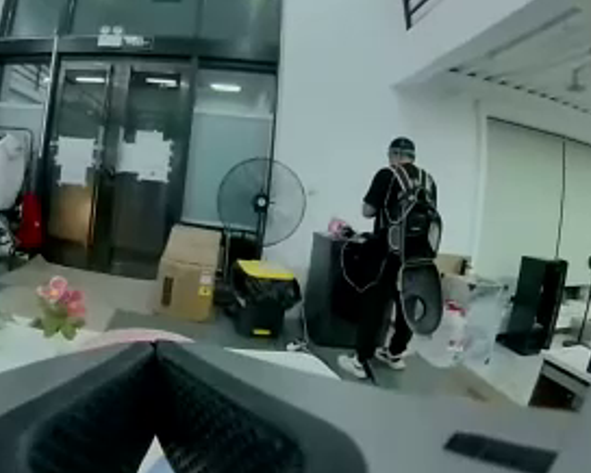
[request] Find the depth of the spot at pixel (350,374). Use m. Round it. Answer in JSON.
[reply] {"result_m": 2.52}
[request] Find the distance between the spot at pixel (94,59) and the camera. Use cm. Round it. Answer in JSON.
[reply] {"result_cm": 301}
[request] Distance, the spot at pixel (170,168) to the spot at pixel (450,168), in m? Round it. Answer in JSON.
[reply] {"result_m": 3.21}
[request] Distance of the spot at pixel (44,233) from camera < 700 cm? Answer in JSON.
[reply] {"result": true}
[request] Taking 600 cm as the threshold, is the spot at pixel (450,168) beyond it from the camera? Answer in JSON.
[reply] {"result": false}
